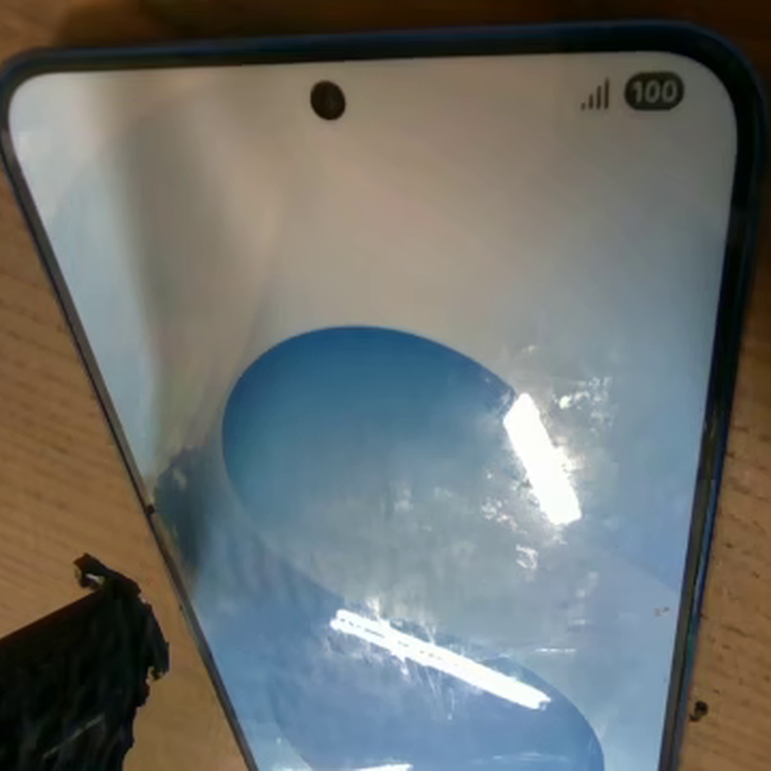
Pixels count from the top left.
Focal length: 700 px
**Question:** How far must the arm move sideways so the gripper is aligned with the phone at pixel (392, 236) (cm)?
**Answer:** Left 0.8 centimetres.

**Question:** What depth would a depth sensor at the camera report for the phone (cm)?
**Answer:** 6.7 centimetres.

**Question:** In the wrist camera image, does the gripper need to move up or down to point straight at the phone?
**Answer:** Up.

